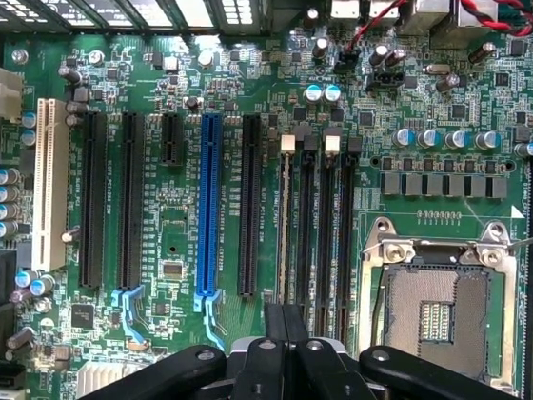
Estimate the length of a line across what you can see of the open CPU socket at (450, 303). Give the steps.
True span ~ 7.6 cm
Edge pixels: (361, 300), (514, 306)
Span in pixels = sqrt((514 - 361)**2 + (306 - 300)**2) = 153 px
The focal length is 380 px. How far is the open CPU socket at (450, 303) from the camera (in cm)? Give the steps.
Distance = focal length * true span / span in pixels = 380 * 7.6 / 153 = 18.9 cm
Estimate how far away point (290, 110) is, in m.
0.193
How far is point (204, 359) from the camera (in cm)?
9.3
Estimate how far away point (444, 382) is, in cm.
8.4
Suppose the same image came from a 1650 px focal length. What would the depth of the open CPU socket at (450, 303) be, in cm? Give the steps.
Distance = focal length * true span / span in pixels = 1650 * 7.6 / 153 = 82.0 cm
